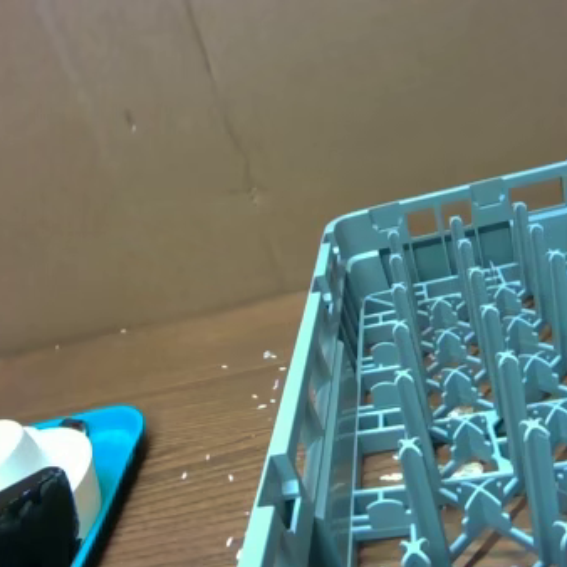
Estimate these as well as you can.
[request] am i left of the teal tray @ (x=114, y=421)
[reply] Nope
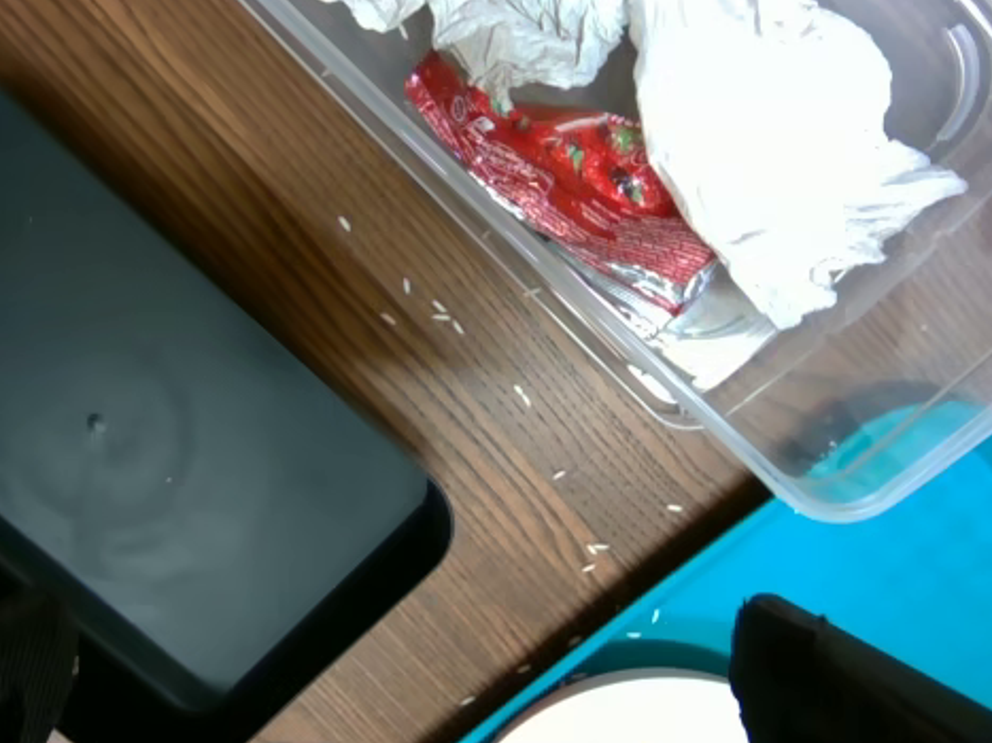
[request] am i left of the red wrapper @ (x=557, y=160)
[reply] Yep
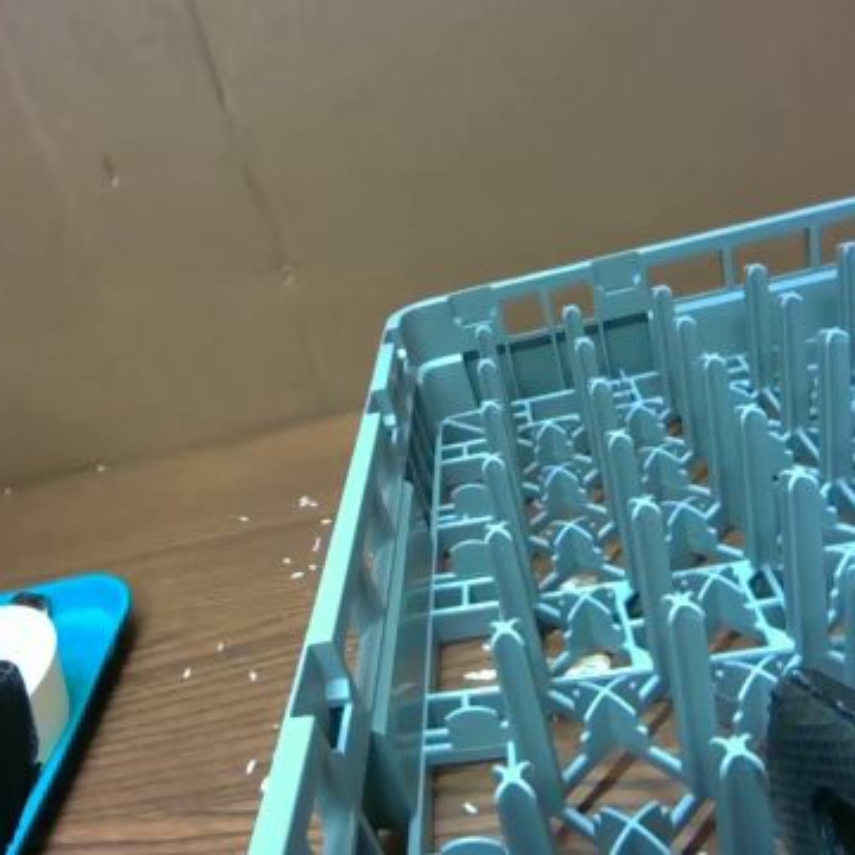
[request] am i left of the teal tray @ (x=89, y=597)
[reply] Nope
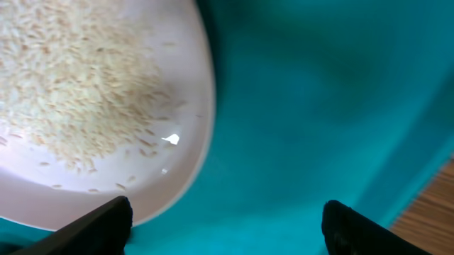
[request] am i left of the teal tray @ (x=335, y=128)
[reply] Yep
